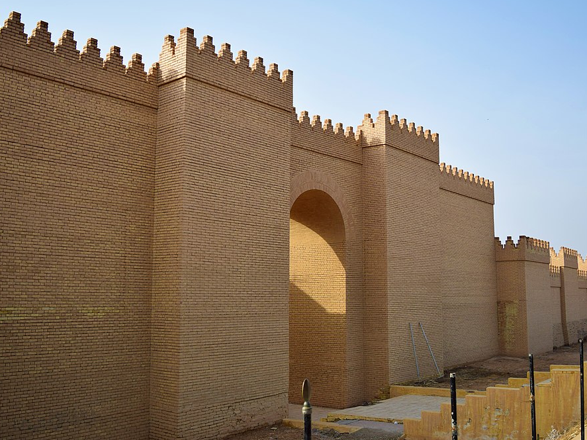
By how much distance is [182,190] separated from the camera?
11174 millimetres

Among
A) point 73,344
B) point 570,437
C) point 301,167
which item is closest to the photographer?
point 570,437

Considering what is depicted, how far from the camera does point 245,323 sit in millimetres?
12111

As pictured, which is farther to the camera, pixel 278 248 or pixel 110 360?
pixel 278 248

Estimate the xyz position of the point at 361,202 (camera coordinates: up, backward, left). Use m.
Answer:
(0.52, -17.06, -2.00)

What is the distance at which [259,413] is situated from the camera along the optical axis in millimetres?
12136

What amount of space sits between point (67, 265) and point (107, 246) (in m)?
0.86

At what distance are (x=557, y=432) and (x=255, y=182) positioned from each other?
755 cm

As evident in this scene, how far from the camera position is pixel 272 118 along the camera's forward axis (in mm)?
13229

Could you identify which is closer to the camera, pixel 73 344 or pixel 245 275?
pixel 73 344

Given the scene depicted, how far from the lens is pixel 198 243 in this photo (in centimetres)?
1131

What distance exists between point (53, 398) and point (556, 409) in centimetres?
897

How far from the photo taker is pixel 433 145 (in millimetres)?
18889

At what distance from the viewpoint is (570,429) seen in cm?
949

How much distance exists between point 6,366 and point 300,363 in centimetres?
910

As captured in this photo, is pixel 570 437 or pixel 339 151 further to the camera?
pixel 339 151

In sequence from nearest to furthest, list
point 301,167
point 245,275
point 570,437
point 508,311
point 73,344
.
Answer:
1. point 570,437
2. point 73,344
3. point 245,275
4. point 301,167
5. point 508,311

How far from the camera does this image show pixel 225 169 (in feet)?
39.3

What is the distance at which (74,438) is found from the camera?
10.0 m

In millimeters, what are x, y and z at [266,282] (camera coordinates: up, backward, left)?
(-1367, -12736, 588)

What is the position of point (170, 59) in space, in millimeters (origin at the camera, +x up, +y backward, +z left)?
(3209, -11748, 2453)

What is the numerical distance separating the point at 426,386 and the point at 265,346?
6326mm

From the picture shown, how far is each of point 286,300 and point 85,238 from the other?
4653 millimetres
